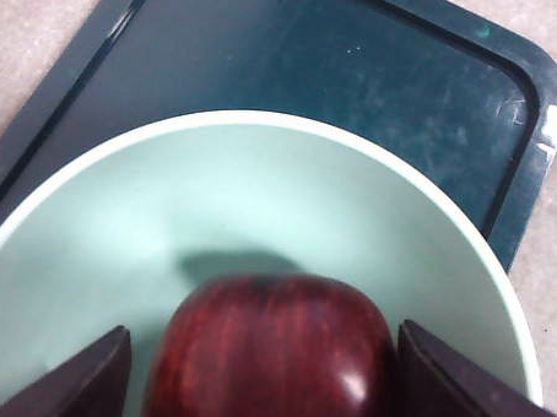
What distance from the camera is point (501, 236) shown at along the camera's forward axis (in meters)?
0.185

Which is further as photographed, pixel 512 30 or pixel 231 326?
pixel 512 30

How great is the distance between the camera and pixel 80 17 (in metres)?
0.202

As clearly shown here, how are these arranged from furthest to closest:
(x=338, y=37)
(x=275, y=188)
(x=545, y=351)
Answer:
(x=338, y=37)
(x=545, y=351)
(x=275, y=188)

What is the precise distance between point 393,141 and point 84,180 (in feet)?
0.351

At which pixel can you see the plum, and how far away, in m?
(275, 383), 0.101 m

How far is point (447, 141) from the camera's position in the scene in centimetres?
19.5

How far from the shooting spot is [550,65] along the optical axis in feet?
0.666

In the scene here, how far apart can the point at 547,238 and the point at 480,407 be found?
123 millimetres

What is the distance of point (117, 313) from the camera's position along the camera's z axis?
16.1 centimetres

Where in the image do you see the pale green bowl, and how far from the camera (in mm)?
[234,193], 159 mm

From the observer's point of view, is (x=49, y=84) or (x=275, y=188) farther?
(x=49, y=84)

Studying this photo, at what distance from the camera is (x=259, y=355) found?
4.09 inches

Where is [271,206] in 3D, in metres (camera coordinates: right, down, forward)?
(-0.002, -0.001, 0.161)

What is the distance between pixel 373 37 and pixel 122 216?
116mm

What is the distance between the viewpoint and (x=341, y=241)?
159 millimetres

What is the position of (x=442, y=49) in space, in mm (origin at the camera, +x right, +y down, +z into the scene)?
(60, -58, 206)

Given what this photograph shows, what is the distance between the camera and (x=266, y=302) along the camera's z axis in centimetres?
11.4

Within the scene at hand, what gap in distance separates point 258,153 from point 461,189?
0.081m
